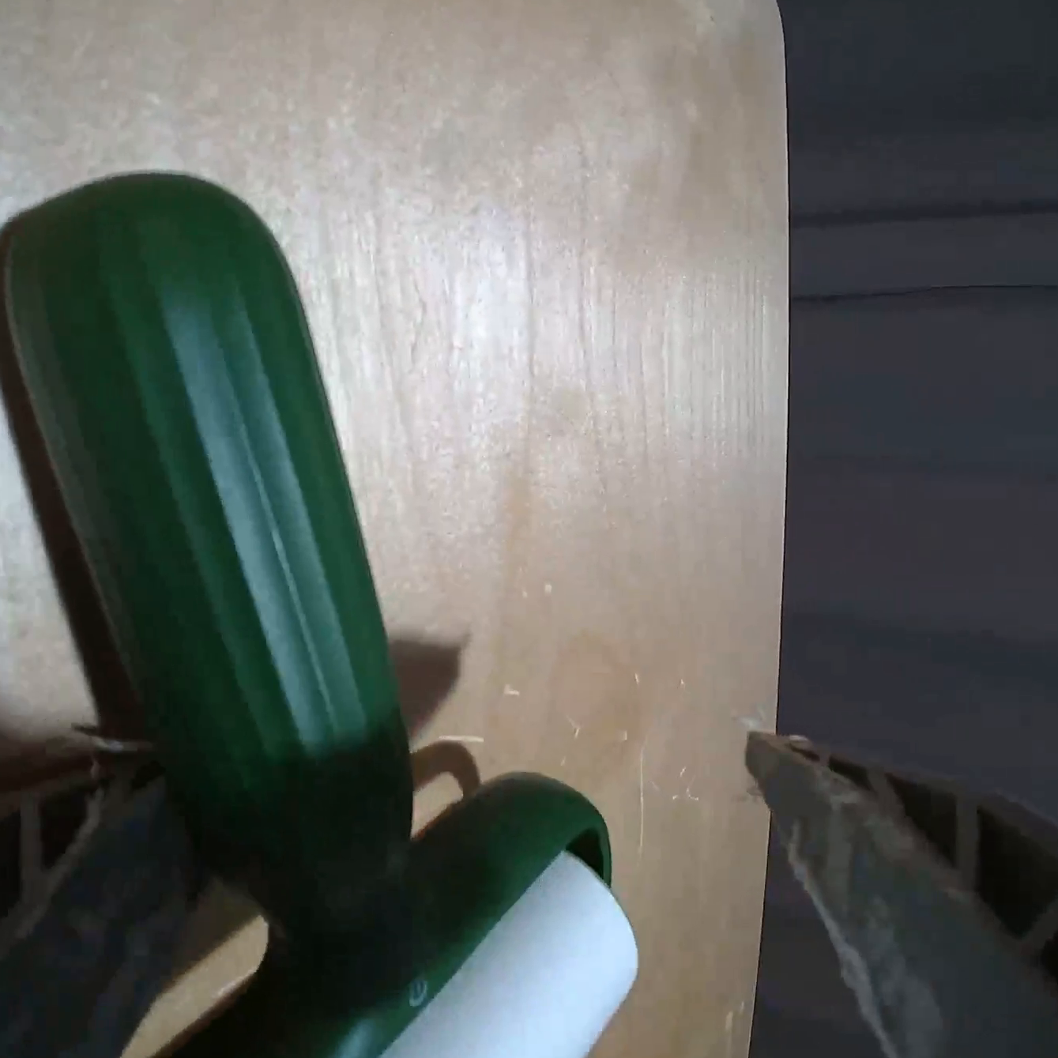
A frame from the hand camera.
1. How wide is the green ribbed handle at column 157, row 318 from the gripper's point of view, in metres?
0.03 m
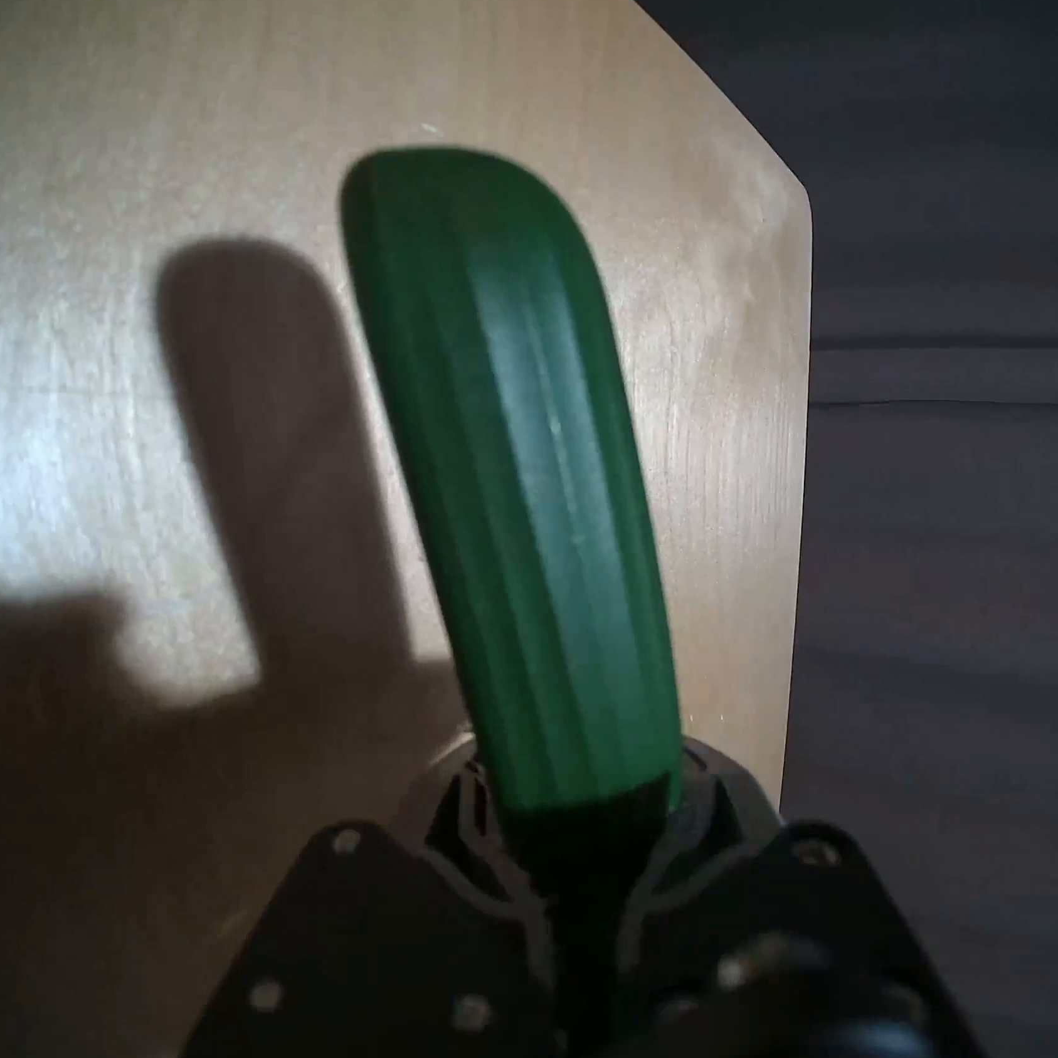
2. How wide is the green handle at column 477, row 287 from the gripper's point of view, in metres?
0.03 m
